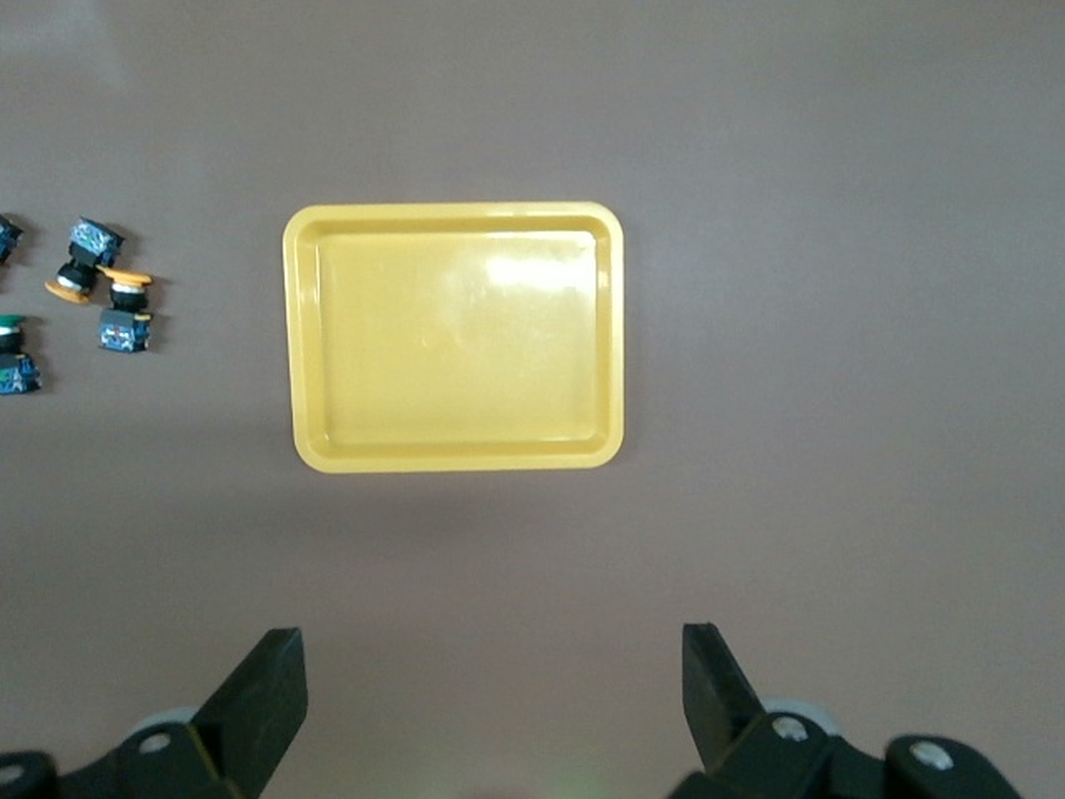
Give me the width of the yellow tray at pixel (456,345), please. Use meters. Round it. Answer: The yellow tray at pixel (456,345) measures 0.33 m across.
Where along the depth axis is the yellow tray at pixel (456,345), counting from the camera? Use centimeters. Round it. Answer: Measured from the camera, the yellow tray at pixel (456,345) is 67 cm away.
